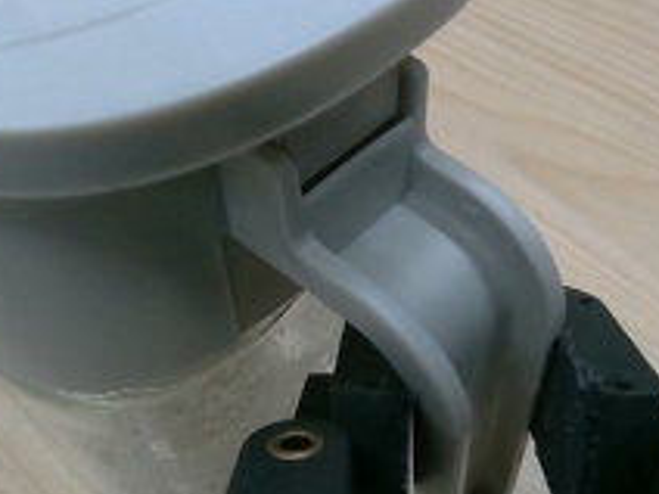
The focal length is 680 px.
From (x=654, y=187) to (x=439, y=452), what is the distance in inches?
6.16

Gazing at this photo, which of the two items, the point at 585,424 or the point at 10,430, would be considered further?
the point at 10,430

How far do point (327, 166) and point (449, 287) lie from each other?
0.021 meters

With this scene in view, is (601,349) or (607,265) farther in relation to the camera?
(607,265)

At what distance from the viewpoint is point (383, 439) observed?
0.242 ft

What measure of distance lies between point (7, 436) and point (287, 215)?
12.0cm

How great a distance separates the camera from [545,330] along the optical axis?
84mm

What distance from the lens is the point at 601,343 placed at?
0.081 metres

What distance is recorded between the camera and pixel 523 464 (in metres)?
0.147

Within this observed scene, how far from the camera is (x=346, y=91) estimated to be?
0.062m

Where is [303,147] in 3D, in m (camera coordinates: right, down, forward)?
(-0.002, -0.010, 0.072)

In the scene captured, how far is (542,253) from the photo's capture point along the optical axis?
0.081 meters

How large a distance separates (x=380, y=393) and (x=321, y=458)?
0.035 ft

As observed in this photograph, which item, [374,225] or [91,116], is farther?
[374,225]

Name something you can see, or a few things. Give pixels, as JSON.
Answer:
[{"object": "lid", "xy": [91, 29]}]

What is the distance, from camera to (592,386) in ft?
0.238

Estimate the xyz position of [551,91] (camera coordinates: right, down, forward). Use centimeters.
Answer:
(7.8, -5.4, 23.3)

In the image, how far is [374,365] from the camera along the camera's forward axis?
8.0 centimetres
